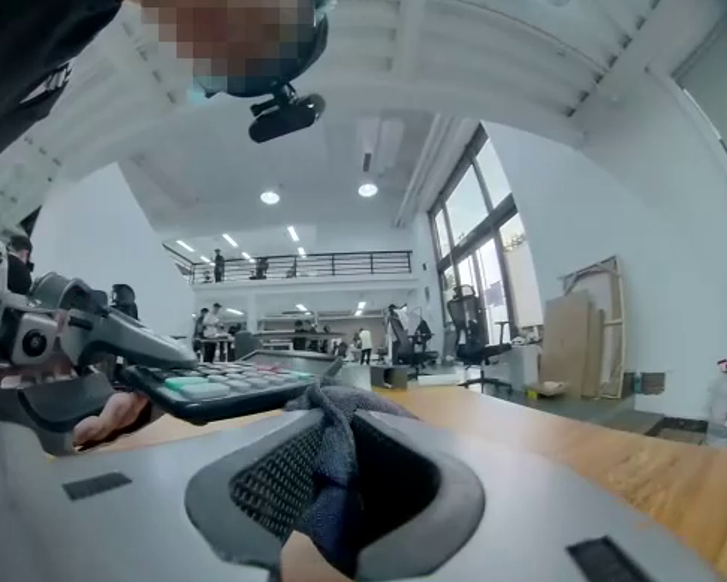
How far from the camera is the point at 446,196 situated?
548.5cm

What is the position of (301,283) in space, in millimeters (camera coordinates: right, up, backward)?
(-1838, 232, -6516)

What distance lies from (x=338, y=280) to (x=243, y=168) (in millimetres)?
4133

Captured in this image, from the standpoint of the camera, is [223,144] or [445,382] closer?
[445,382]

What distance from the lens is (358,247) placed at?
7.189 m

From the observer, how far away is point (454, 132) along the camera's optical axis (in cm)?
392.3

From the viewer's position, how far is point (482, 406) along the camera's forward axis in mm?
502

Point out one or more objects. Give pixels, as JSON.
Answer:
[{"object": "cloth", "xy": [329, 449]}, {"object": "calculator", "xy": [231, 373]}]

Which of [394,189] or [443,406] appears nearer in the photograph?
[443,406]

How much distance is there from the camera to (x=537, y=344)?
213.8 cm

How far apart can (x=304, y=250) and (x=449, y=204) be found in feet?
14.691

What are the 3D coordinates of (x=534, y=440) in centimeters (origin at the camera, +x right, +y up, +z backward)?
(28.2, -23.4, -27.7)

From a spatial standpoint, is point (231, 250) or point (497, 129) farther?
point (231, 250)

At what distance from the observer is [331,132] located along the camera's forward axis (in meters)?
4.549

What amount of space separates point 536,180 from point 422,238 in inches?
160.79

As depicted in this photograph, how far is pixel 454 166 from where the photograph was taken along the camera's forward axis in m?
4.822

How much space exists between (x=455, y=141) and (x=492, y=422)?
17.255ft

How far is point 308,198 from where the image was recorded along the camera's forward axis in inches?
261.69
